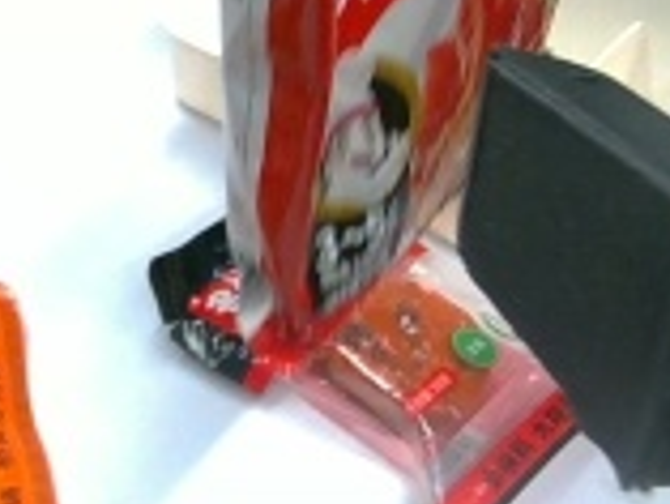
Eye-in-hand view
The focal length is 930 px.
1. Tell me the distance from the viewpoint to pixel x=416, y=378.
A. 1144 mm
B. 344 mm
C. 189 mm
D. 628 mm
B
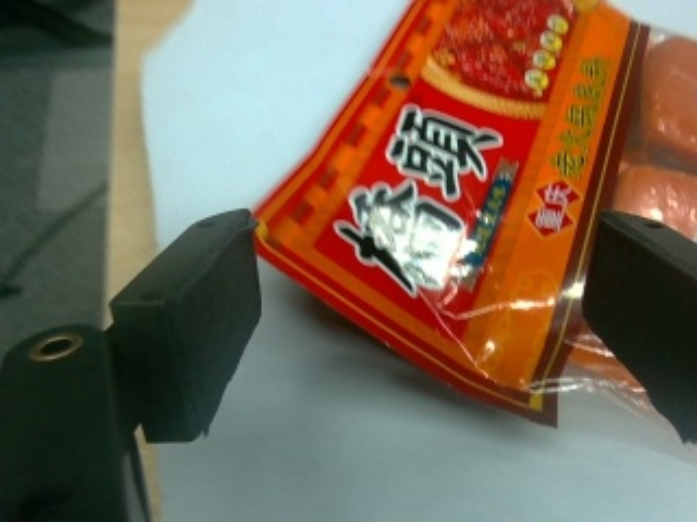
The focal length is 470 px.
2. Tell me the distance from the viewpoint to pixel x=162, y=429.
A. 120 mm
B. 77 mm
B
